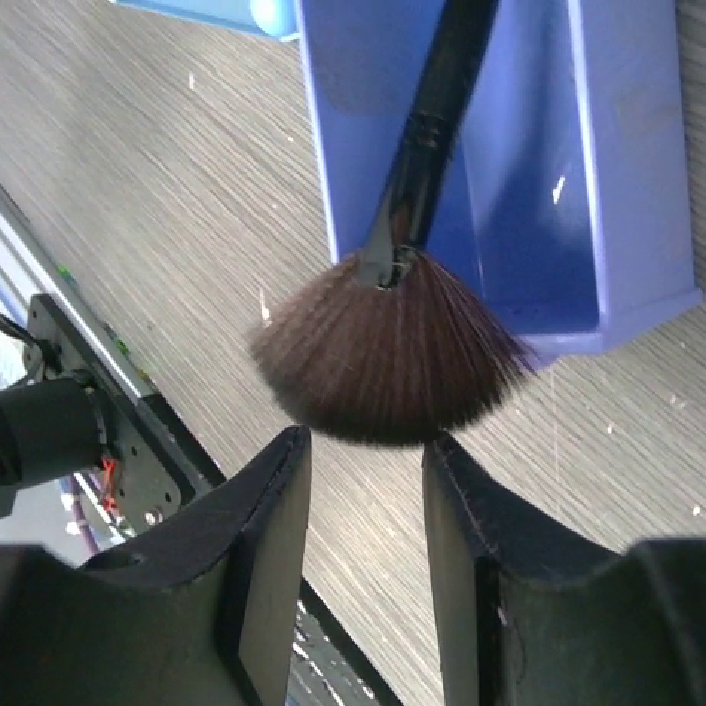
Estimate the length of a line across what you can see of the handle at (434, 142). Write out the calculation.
True size ≈ 1.3 cm
Edges: (403, 132), (452, 149)
Apparent size = √((452 − 403)² + (149 − 132)²) = 52 px
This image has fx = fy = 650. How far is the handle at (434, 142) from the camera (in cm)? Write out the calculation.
Depth = focal length × true size ÷ apparent size = 650 × 1.3 ÷ 52 = 16.2 cm
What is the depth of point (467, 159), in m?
0.22
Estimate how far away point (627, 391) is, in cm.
20.0
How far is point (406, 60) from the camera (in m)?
0.19
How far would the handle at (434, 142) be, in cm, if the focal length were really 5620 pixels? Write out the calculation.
Depth = focal length × true size ÷ apparent size = 5620 × 1.3 ÷ 52 = 140.5 cm
